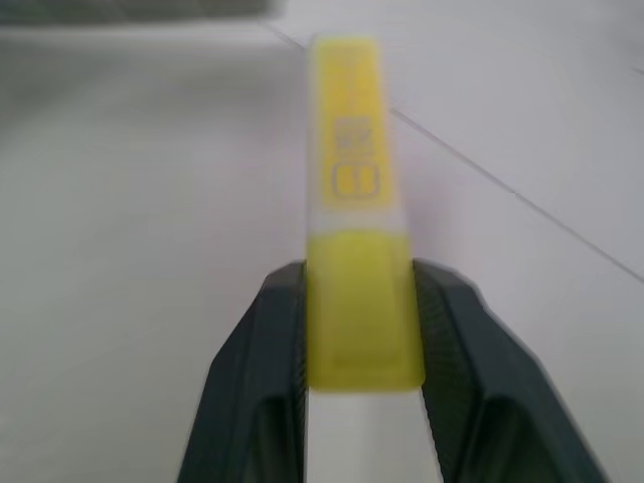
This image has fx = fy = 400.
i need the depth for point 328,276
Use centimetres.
The camera sees point 328,276 at a depth of 8.7 cm.
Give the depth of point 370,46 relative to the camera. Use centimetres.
Point 370,46 appears at a camera distance of 12.3 cm.
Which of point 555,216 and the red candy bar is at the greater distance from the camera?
There isn't a red candy bar in this view.
